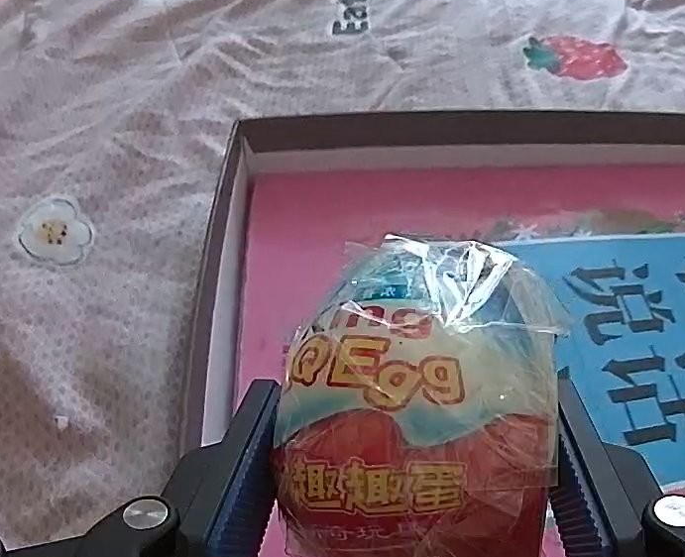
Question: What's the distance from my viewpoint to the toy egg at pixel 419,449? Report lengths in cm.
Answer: Looks like 8.6 centimetres.

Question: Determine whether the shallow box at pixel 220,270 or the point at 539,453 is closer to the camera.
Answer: The point at 539,453 is nearer the lens.

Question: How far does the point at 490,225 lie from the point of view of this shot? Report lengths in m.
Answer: Close to 0.247 metres.

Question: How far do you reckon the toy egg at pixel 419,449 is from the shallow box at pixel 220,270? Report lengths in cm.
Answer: Roughly 13.7 centimetres.

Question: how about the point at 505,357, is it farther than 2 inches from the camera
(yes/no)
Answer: yes

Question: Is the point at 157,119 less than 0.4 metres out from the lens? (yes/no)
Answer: yes

